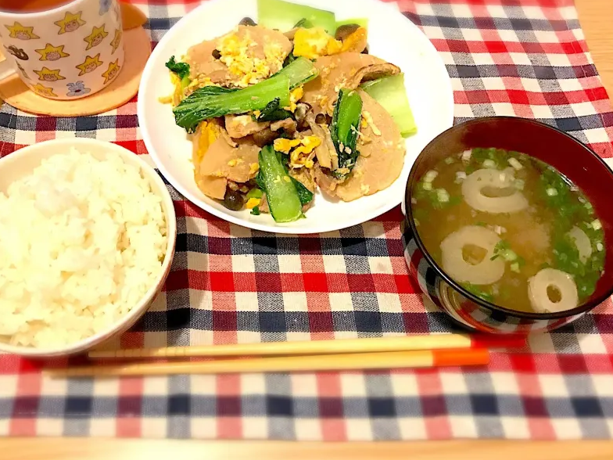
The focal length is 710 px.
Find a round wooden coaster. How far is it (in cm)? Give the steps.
Position in the image: (95, 100)
Edges: (20, 109), (152, 48)
Span in pixels = sqrt((152 - 20)**2 + (109 - 48)**2) = 145 px
Real span ~ 9.0 cm
Depth = focal length * real span / span in pixels = 710 * 9.0 / 145 = 44.1 cm
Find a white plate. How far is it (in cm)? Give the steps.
Position in the image: (381, 44)
Edges: (138, 110), (449, 82)
Span in pixels = sqrt((449 - 138)**2 + (110 - 82)**2) = 312 px
Real span ~ 18.6 cm
Depth = focal length * real span / span in pixels = 710 * 18.6 / 312 = 42.3 cm
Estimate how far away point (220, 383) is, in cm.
35.3
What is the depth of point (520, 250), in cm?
34.7
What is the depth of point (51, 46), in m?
0.40
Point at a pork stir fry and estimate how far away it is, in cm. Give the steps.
Position in the image: (291, 112)
Edges: (164, 98), (413, 128)
Span in pixels = sqrt((413 - 164)**2 + (128 - 98)**2) = 251 px
Real span ~ 14.0 cm
Depth = focal length * real span / span in pixels = 710 * 14.0 / 251 = 39.6 cm
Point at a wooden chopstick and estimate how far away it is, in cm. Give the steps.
Position in the image: (286, 364)
Edges: (45, 370), (486, 357)
Span in pixels = sqrt((486 - 45)**2 + (370 - 357)**2) = 441 px
Real span ~ 21.6 cm
Depth = focal length * real span / span in pixels = 710 * 21.6 / 441 = 34.8 cm
